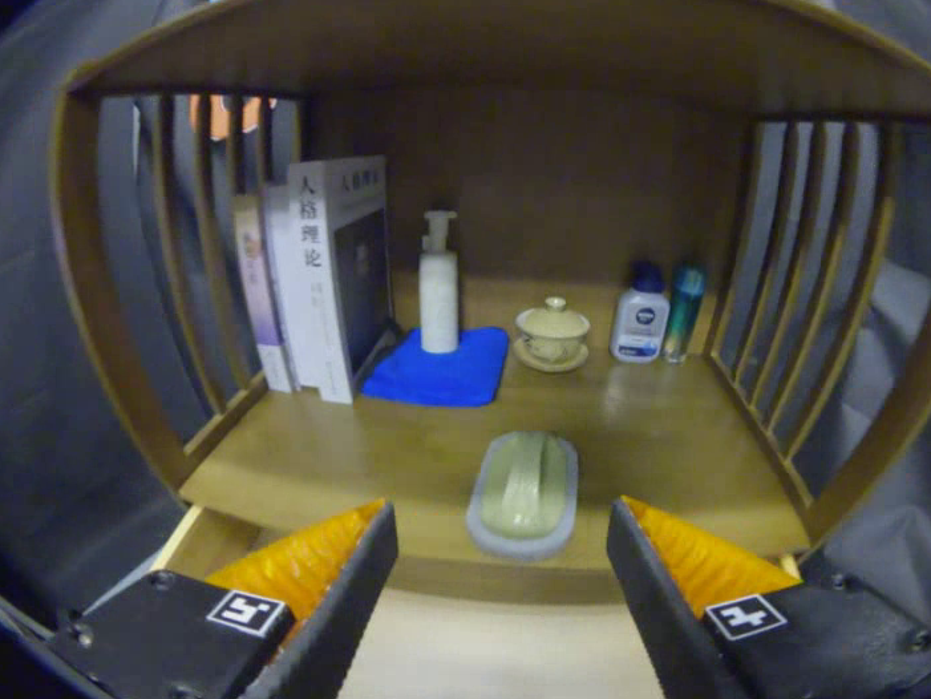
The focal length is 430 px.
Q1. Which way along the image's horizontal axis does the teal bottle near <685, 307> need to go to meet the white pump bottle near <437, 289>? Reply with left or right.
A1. left

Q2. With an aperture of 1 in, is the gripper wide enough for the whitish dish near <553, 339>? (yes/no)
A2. no

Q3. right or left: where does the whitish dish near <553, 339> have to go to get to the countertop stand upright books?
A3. left

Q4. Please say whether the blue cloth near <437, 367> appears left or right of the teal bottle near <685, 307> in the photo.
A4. left

